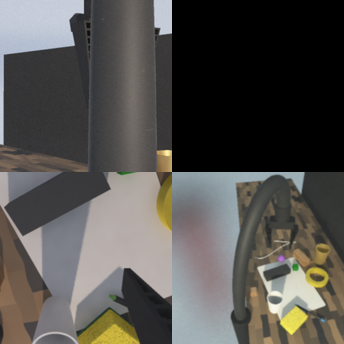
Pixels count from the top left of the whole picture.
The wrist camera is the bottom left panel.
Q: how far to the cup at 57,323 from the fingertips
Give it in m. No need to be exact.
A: 0.20 m in a straight line.
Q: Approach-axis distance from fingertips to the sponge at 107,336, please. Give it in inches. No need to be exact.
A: Still 6 in.
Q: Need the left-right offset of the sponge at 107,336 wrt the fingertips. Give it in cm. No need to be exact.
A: Estimate: 8 cm to the right.
